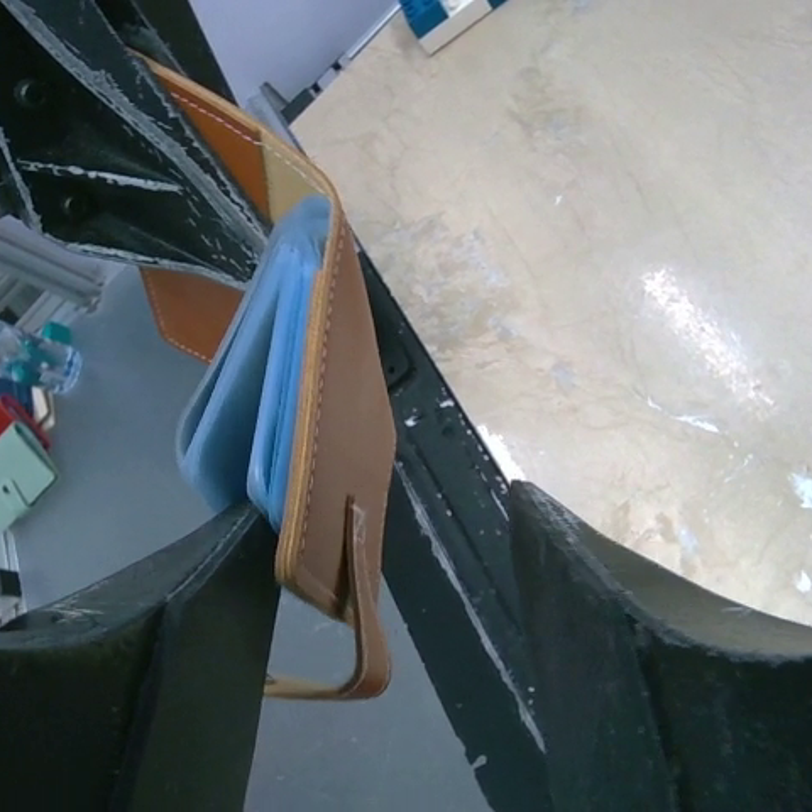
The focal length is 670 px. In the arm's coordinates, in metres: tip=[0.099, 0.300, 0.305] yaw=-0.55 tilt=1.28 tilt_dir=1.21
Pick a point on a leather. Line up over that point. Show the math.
Leather: pixel (344, 430)
Spot straight below the gripper: (394, 496)
Offset right in the image ≈ 0.001 m
Offset up in the image ≈ 0.009 m
Image right, in the arm's axes = (cos(yaw), sin(yaw)) = (cos(-0.55), sin(-0.55)) = (0.853, -0.523)
Image up, in the arm's axes = (-sin(yaw), cos(yaw)) = (0.523, 0.853)
Move = offset right × image right + offset up × image up = 0.001 × (0.853, -0.523) + 0.009 × (0.523, 0.853) = (0.006, 0.007) m
New position = tip + move = (0.099, 0.300) + (0.006, 0.007) = (0.105, 0.307) m
Distance to move = √(0.006² + 0.007²) = 0.009 m
Lined up already (within 0.02 m)? 0.009 < 0.02, so yes
